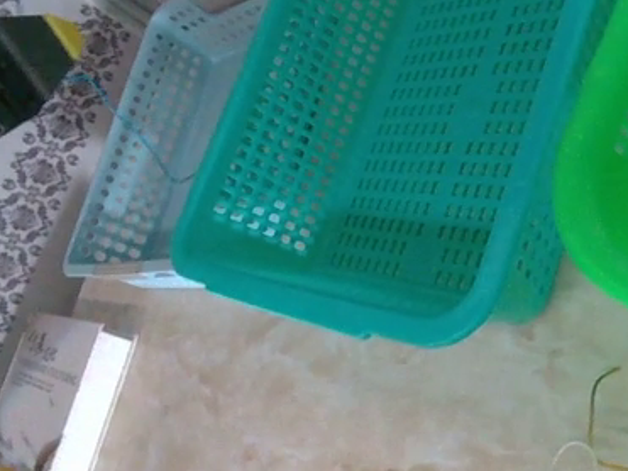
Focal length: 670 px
Q1. nearer the camera? point (520, 390) or point (451, 321)
A1. point (451, 321)

Q2. how much deeper in the frame is point (43, 263) than point (383, 107)
[cm] Round it.
A2. 30 cm

Q3. Which is nearest the camera out of point (359, 102) and point (478, 243)?
A3. point (478, 243)

Q4. Point (478, 243) is how far from point (429, 80)? [cm] Round it.
A4. 15 cm

Q5. Point (451, 321) to point (43, 263), how far? [cm] Round it.
A5. 66 cm

Q6. Does point (429, 80) sit beyond the 70 cm mark from the camera?
A6. no

